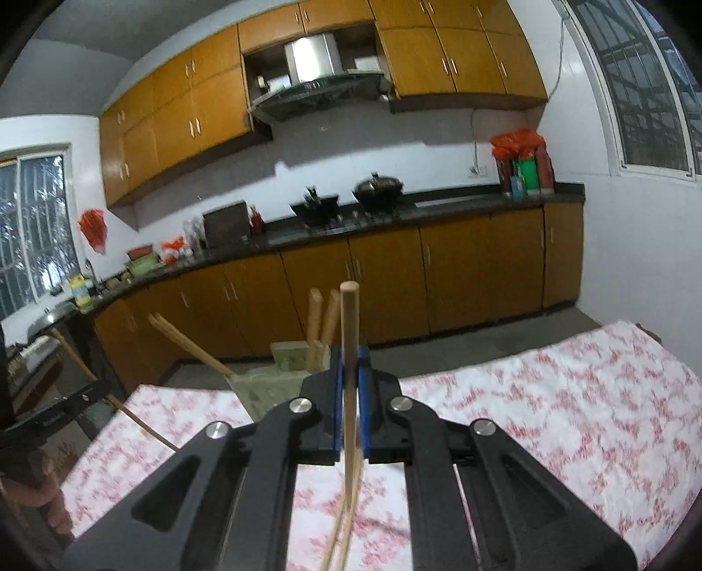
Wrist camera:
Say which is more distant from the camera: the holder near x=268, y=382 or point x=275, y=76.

Comparing the holder near x=268, y=382 with point x=275, y=76, the object at greater depth is point x=275, y=76.

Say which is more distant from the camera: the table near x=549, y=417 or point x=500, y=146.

Comparing the table near x=549, y=417 with point x=500, y=146, the object at greater depth is point x=500, y=146.

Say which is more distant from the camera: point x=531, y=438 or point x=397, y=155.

Comparing point x=531, y=438 with point x=397, y=155, the object at greater depth is point x=397, y=155.

